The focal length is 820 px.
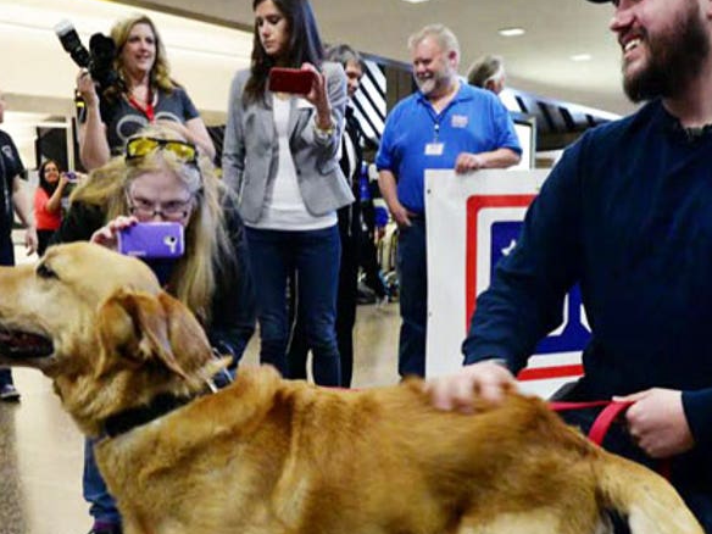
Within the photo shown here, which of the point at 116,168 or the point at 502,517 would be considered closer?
the point at 502,517

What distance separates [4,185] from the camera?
4.77 m

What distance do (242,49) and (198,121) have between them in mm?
11374

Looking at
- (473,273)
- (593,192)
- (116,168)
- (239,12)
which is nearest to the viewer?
(593,192)

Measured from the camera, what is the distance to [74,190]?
259 cm

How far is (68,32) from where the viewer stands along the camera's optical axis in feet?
10.4

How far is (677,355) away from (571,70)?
15.0 metres

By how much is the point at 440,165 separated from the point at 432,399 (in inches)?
107

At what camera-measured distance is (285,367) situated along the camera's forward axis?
11.9ft

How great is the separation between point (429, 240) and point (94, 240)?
1.45 metres

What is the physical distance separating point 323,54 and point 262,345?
128 cm

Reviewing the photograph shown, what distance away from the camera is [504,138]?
4184 millimetres

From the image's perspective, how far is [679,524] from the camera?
1240 millimetres

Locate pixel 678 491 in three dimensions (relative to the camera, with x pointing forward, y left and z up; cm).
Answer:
(149, -60, -42)

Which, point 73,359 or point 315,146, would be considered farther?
point 315,146

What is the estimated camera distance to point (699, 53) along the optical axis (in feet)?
4.91

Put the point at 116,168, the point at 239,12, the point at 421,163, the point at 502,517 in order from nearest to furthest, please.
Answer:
the point at 502,517
the point at 116,168
the point at 421,163
the point at 239,12

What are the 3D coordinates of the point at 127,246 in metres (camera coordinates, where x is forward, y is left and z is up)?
(2.25, 0.62, 0.05)

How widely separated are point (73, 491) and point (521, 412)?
97.3 inches

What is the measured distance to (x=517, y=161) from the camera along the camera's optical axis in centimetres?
421

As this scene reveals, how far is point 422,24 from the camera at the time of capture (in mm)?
11501

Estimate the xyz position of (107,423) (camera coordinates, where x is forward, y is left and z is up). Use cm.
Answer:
(173, 51, -32)

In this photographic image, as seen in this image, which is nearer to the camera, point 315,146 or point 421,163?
point 315,146
